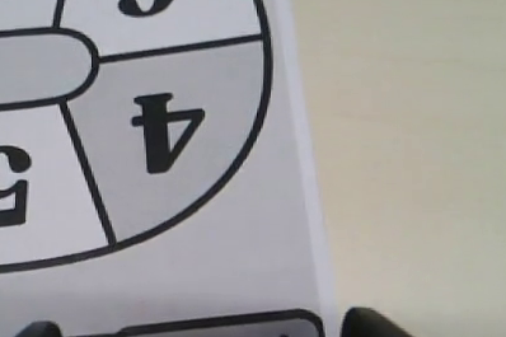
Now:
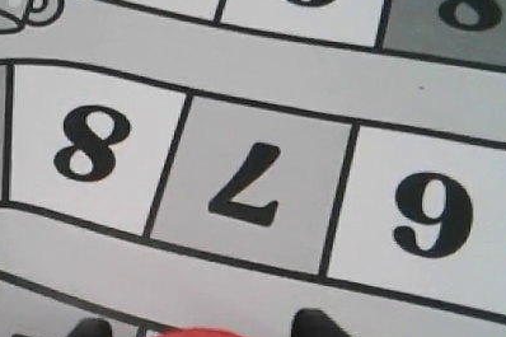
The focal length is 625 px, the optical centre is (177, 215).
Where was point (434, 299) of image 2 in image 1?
out of view
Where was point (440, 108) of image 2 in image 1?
out of view
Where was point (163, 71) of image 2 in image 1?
out of view
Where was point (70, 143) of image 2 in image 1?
out of view
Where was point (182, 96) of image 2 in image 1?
out of view
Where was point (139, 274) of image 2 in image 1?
out of view
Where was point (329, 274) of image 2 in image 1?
out of view
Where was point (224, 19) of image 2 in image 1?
out of view
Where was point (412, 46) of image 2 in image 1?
out of view
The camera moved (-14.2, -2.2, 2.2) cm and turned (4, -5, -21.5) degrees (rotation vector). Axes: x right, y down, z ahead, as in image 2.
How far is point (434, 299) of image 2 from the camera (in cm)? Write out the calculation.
Match in image 1: out of view, so can't triangulate
Estimated depth ~ 15.5 cm
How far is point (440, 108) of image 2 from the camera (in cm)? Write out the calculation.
Match in image 1: out of view, so can't triangulate
Estimated depth ~ 17.1 cm
